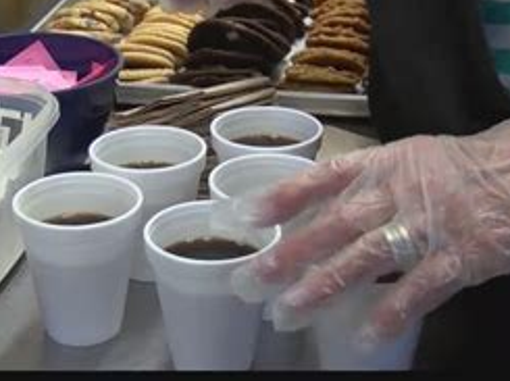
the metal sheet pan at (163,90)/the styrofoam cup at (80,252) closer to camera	the styrofoam cup
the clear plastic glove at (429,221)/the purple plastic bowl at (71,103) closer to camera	the clear plastic glove
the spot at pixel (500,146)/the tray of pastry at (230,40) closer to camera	the spot at pixel (500,146)
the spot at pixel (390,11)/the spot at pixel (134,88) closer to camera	the spot at pixel (390,11)
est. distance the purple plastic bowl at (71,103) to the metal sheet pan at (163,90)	18.0 cm
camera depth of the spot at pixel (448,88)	111.4 cm
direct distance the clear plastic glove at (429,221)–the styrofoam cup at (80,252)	21.7 cm
